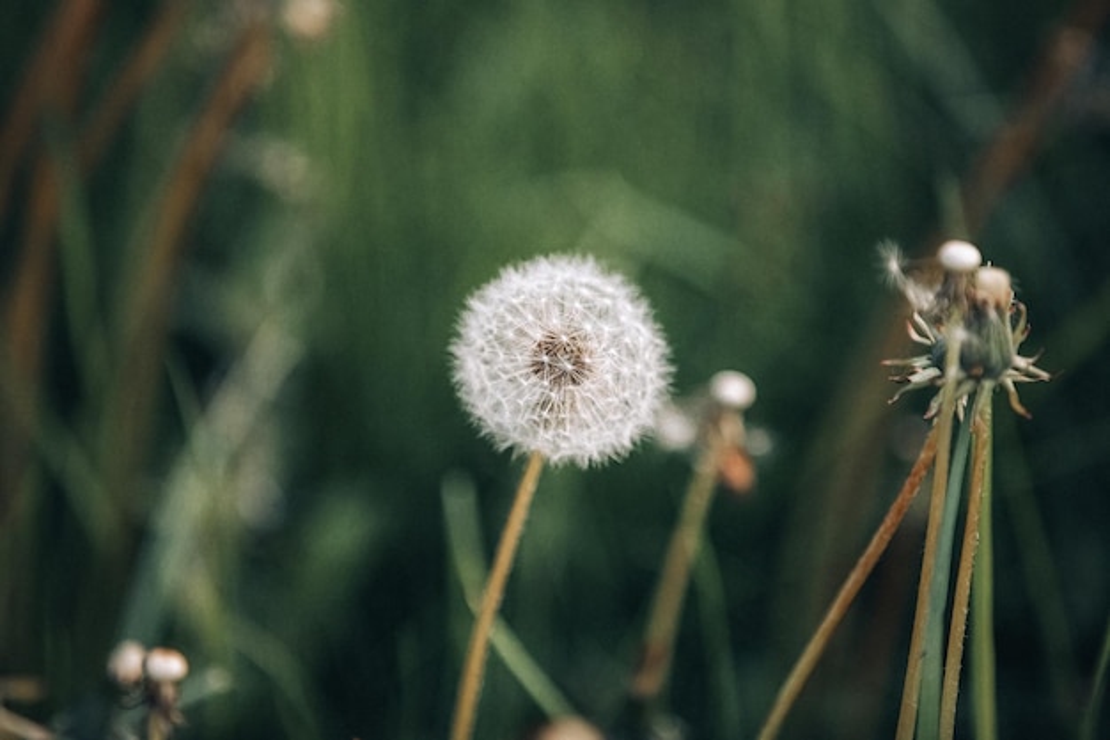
Between the dandelion seed and the green grass blade @ (474, 595), the object deeper in the scene is the green grass blade.
Of the dandelion stem @ (678, 575) and the spot at pixel (359, 366), the camera is farther from the spot at pixel (359, 366).
The spot at pixel (414, 362) appears at a camera distance of 0.555 meters.
